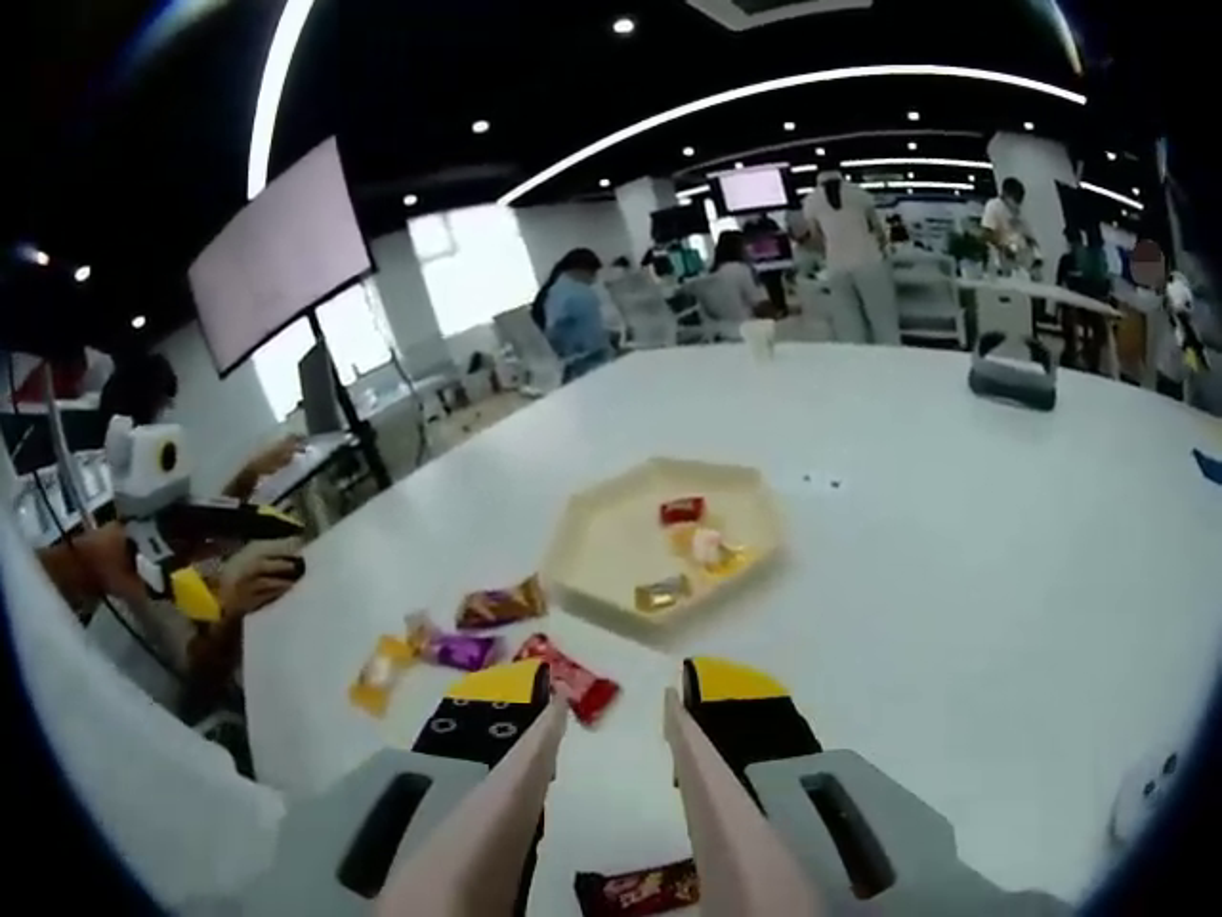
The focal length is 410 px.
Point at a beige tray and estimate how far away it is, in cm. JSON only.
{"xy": [613, 545], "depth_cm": 37.3}
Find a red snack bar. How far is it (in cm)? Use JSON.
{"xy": [587, 692], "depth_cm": 23.1}
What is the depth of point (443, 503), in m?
0.571
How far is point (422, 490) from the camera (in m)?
0.646
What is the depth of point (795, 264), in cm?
230.5
